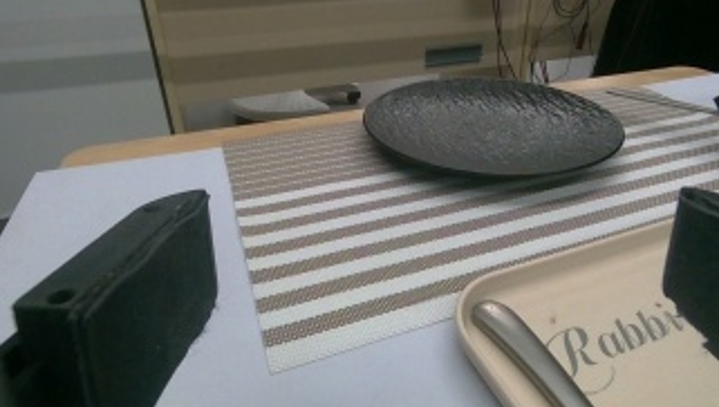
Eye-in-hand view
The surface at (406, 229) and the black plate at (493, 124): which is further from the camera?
the black plate at (493, 124)
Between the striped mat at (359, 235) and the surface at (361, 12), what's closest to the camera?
the striped mat at (359, 235)
